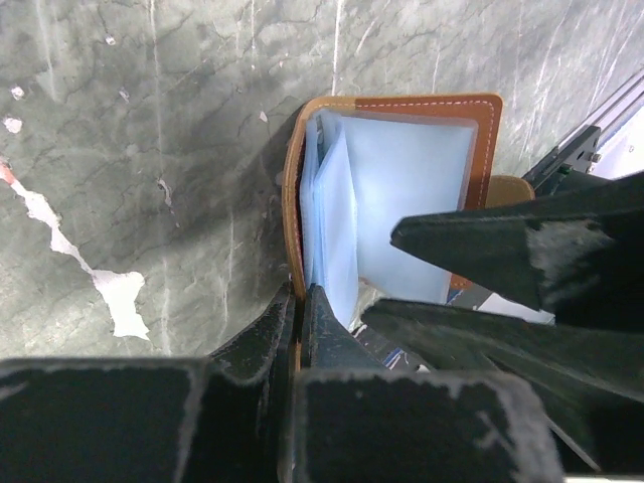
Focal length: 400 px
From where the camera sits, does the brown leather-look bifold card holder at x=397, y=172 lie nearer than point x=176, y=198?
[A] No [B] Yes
A

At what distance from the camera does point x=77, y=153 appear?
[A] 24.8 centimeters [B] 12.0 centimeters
B

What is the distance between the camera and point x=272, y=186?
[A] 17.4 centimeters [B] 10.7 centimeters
A

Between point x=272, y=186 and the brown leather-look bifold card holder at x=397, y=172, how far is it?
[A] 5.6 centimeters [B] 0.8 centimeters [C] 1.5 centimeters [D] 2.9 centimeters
A

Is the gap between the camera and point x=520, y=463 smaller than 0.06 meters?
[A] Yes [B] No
A

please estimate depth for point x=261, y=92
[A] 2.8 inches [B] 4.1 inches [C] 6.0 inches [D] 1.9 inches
C

